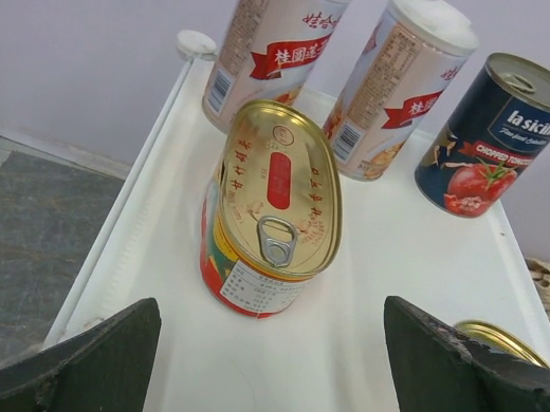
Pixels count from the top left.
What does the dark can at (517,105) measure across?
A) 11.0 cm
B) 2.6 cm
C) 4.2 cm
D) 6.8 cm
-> D
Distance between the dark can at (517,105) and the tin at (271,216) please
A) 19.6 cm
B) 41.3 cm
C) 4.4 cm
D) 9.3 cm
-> A
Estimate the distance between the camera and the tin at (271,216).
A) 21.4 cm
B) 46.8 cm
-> A
